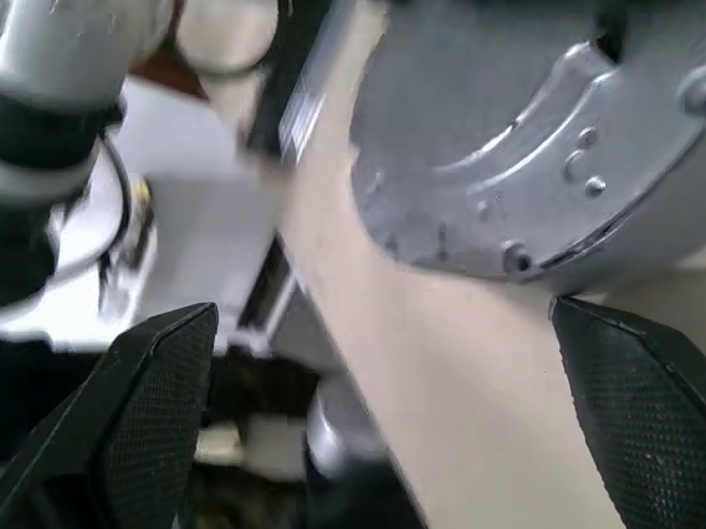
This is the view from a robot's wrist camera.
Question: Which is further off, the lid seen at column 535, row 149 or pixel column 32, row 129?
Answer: pixel column 32, row 129

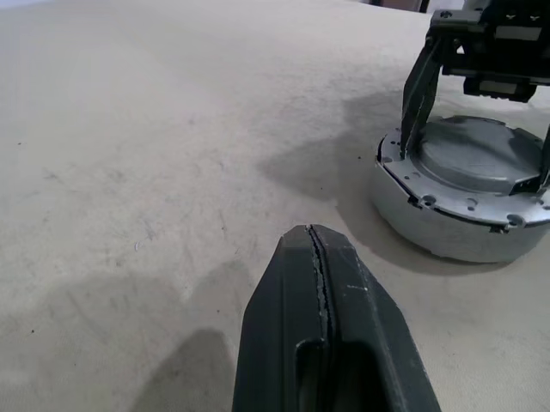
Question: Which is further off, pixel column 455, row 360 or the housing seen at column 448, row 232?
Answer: housing seen at column 448, row 232

